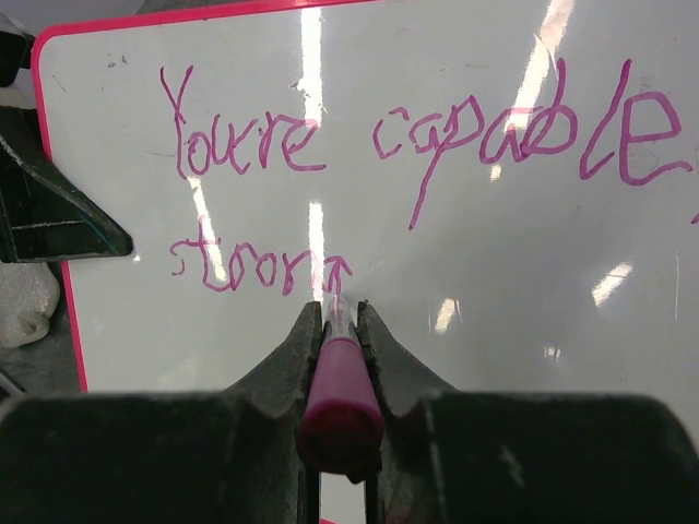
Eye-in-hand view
Under 0.1 m from the camera, the board located at (x=492, y=284)?
no
From where the camera is, is the magenta marker located at (x=341, y=394) the more distant one compared to the point at (x=21, y=115)?
no
what is distance of the point at (x=58, y=258) to the camera
Measure in metres. Just the number.
0.278
Checking: how far is the point at (x=572, y=290) from my camera right now? Measure in metres. Just the number.
0.182
Distance of the point at (x=367, y=202) from camera < 0.5 m?
yes
Give me the range from the camera to the point at (x=184, y=30). Measure in metres. Just the number.
0.223
Estimate the true distance between the board located at (x=492, y=284) and the magenta marker located at (x=341, y=394). Measure in metres. Just the number.
0.140
Next, the distance between the point at (x=21, y=115) and the point at (x=419, y=325). Measure in metres. Just the number.
0.286
